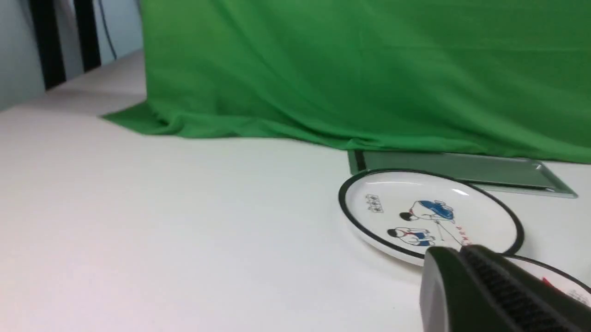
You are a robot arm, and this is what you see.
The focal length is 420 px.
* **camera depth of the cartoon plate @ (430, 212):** 0.48 meters
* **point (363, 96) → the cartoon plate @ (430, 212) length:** 0.24 meters
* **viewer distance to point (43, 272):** 0.36 meters
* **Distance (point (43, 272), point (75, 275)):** 0.03 meters
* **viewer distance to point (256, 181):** 0.53 meters
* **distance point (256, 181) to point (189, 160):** 0.11 meters
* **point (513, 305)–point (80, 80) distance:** 0.96 meters
